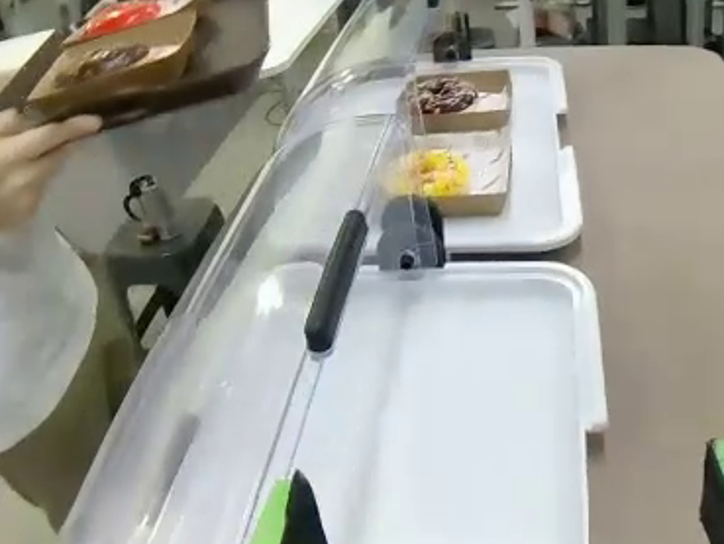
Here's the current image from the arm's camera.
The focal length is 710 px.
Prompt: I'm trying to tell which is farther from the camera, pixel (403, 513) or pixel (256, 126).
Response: pixel (256, 126)

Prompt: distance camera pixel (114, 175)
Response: 2.758 m

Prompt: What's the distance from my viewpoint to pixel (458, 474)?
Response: 0.459 m

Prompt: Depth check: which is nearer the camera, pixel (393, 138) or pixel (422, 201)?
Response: pixel (393, 138)

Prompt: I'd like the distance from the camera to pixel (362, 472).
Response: 0.476 m

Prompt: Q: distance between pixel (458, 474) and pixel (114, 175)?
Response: 2.587 m

